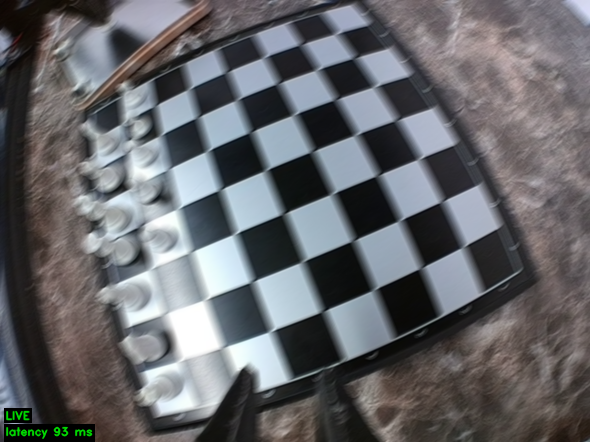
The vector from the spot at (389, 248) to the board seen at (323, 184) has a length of 2.2 inches.
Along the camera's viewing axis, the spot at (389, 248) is 7.1 inches out.
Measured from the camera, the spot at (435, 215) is 7.1 inches away.
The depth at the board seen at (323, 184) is 7.7 inches.
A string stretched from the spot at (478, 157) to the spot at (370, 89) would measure 3.6 inches.
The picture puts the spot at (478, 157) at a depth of 7.3 inches.
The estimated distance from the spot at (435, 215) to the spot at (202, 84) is 7.7 inches.
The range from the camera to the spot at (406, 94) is 8.0 inches.
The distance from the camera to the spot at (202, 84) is 8.9 inches.
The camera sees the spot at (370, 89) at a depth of 8.2 inches.
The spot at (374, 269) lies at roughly 7.0 inches from the camera.
